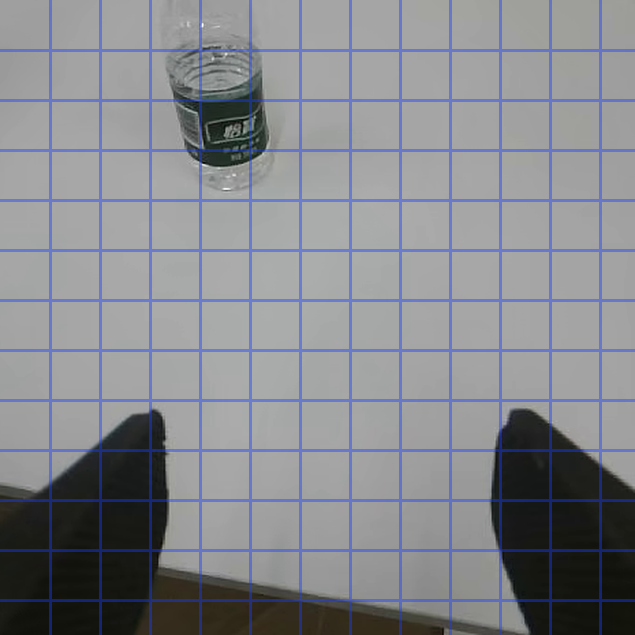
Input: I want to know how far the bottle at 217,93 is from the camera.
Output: Approx. 412mm
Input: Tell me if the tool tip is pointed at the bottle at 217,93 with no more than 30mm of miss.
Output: No
